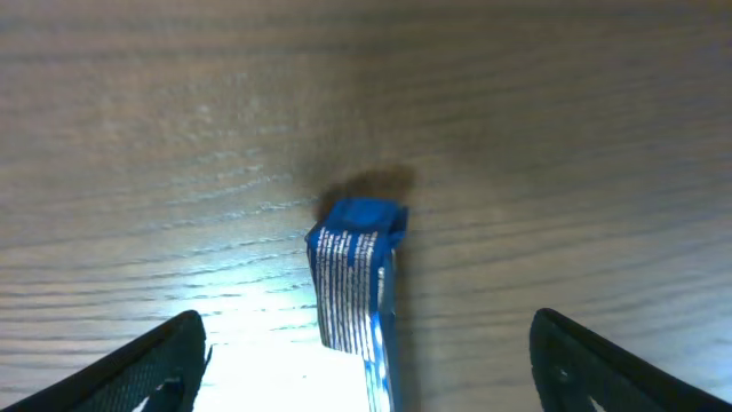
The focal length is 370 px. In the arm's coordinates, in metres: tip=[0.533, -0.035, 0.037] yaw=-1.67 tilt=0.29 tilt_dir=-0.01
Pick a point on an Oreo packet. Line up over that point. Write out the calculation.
Oreo packet: at (355, 239)
Spot straight below the gripper: (363, 313)
Error right in the image ≈ -0.002 m
Error up in the image ≈ 0.021 m
Image right, in the arm's axes = (cos(yaw), sin(yaw)) = (cos(-1.67), sin(-1.67)) = (-0.099, -0.995)
Image up, in the arm's axes = (-sin(yaw), cos(yaw)) = (0.995, -0.099)
Move = error right × image right + error up × image up = -0.002 × (-0.099, -0.995) + 0.021 × (0.995, -0.099) = (0.021, 0.000) m
Target = tip + move = (0.533, -0.035) + (0.021, 0.000) = (0.554, -0.035) m
Length of the move = √(0.021² + 0.000²) = 0.021 m
Lined up before moving (within 0.02 m)? 0.021 ≥ 0.02, so no
